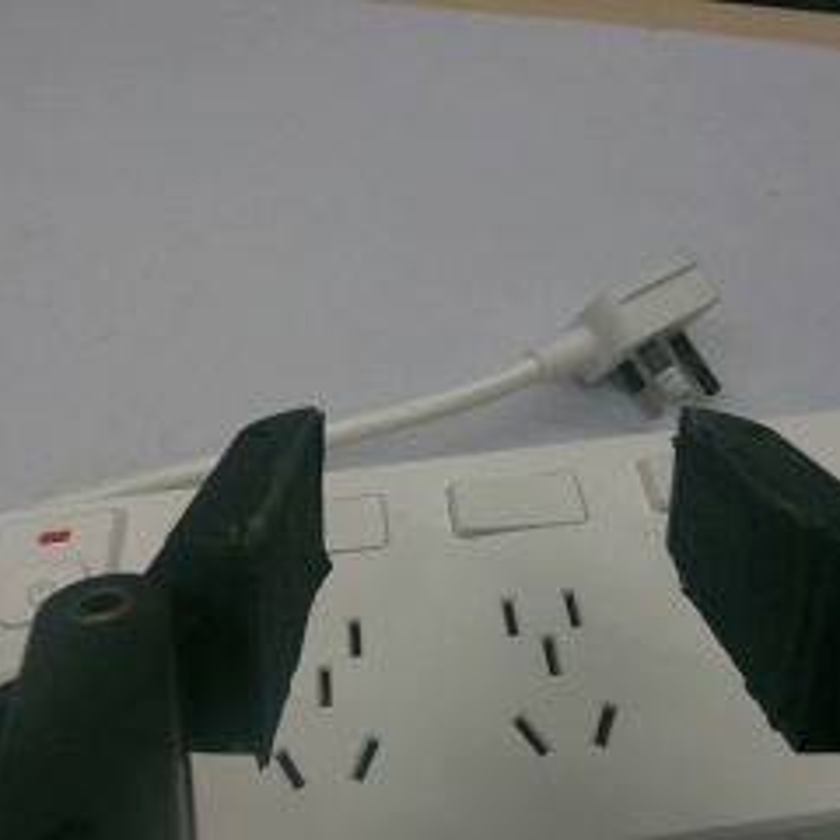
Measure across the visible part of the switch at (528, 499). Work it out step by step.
Physical span: about 2.9 cm
Endpoints: (454, 510), (579, 493)
Span in pixels = sqrt((579 - 454)^2 + (510 - 493)^2) = 126 px
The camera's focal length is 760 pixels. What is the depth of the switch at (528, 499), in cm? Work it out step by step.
Depth = focal length * physical span / span in pixels = 760 * 2.9 / 126 = 17.5 cm
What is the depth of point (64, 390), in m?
0.23
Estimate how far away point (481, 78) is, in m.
0.35
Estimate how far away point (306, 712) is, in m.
0.14
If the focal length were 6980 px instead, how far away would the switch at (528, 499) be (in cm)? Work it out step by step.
Depth = focal length * physical span / span in pixels = 6980 * 2.9 / 126 = 160.7 cm
